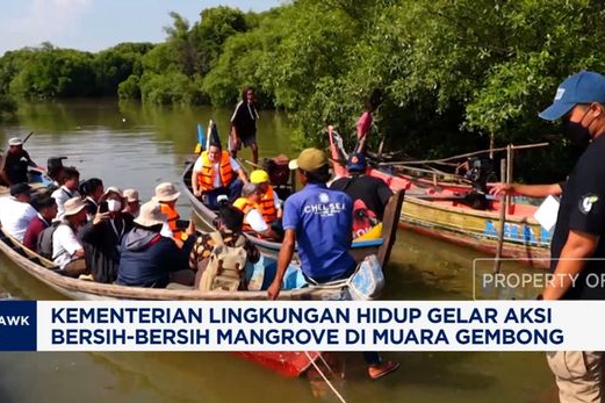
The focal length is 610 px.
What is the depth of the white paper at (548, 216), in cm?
357.4
